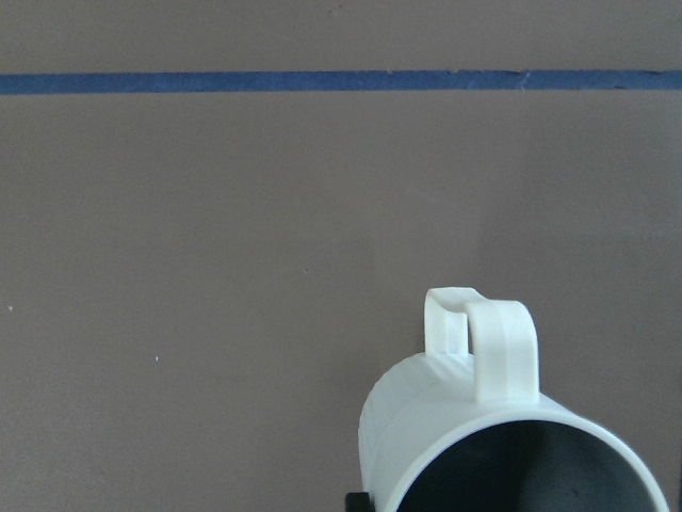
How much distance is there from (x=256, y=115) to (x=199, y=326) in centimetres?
11.3

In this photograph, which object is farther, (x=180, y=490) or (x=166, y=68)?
(x=180, y=490)

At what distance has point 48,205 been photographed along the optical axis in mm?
252

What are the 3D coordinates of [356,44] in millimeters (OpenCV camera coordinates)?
(8, -108, 249)

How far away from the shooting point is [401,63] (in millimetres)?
251

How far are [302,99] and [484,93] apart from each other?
0.306 ft

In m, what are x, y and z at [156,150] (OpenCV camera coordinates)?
(-0.094, -0.055, 0.251)

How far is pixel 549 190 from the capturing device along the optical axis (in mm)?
260

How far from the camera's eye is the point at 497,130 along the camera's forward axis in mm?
256

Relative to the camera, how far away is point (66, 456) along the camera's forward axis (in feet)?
0.870

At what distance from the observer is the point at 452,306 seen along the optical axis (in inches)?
9.73

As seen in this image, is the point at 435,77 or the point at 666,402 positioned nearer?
the point at 435,77

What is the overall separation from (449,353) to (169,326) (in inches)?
5.72

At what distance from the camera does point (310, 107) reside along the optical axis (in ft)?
0.826

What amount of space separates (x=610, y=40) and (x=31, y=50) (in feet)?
0.958

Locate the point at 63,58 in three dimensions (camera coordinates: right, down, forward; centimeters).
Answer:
(-13.8, -10.0, 24.5)

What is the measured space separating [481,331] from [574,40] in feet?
0.542

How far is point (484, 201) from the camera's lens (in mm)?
260

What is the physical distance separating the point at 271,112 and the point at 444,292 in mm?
129

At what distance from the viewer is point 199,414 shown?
0.265m
